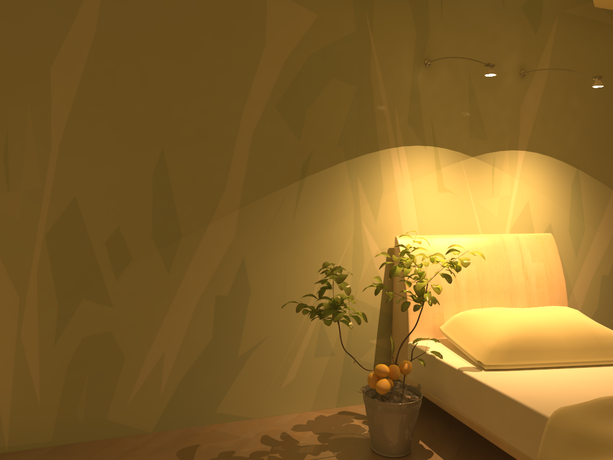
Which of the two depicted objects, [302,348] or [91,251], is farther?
[302,348]

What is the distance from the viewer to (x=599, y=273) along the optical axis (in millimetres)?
3292

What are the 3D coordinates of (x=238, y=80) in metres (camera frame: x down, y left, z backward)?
(-0.69, 0.31, -2.45)

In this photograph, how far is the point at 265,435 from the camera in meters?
2.43

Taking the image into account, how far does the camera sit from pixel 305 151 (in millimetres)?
2583

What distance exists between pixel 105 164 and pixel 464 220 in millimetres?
1864

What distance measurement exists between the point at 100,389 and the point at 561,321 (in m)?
2.09

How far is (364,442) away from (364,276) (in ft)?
2.63

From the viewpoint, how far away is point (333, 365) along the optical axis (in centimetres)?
272

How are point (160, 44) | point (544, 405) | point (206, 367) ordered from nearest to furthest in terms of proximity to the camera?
point (544, 405)
point (160, 44)
point (206, 367)

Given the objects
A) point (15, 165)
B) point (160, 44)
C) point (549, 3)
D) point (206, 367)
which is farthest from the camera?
point (549, 3)

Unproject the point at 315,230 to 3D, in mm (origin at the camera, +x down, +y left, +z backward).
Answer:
(4, -43, -2633)

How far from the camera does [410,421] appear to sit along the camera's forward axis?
2.22 m

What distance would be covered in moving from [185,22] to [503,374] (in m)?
2.02

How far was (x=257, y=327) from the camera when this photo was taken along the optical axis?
2569 mm

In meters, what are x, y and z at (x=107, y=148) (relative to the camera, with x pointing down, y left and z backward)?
(-0.35, 0.86, -2.28)

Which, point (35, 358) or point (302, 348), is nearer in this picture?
point (35, 358)

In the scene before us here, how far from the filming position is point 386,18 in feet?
8.77

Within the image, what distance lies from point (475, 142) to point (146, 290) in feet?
6.17

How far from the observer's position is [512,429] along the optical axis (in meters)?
1.93

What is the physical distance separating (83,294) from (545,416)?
6.13 ft

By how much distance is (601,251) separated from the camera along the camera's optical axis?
3283 mm

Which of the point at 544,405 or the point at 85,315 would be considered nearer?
the point at 544,405
